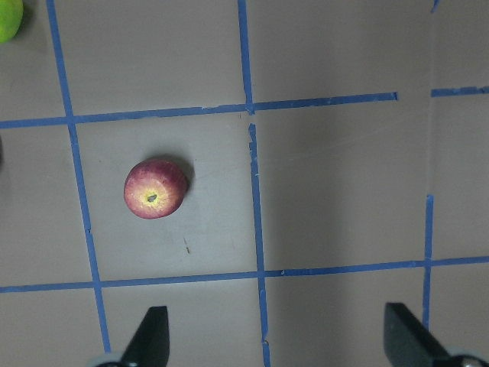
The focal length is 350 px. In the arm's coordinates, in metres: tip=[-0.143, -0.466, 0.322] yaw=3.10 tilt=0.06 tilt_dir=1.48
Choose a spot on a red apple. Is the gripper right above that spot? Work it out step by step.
Red apple: pixel (155, 189)
Where the gripper would land: (258, 185)
Offset right in the picture ≈ -0.123 m
Offset up in the picture ≈ 0.009 m
Picture right, in the arm's axes = (cos(yaw), sin(yaw)) = (cos(3.10), sin(3.10)) = (-0.999, 0.042)
Picture up, in the arm's axes = (-sin(yaw), cos(yaw)) = (-0.042, -0.999)
Move = offset right × picture right + offset up × picture up = -0.123 × (-0.999, 0.042) + 0.009 × (-0.042, -0.999) = (0.122, -0.014) m
Target = tip + move = (-0.143, -0.466) + (0.122, -0.014) = (-0.021, -0.480) m
Distance to move = √(0.122² + (-0.014)²) = 0.123 m
Lined up (within 0.02 m)? 0.123 ≥ 0.02, so no
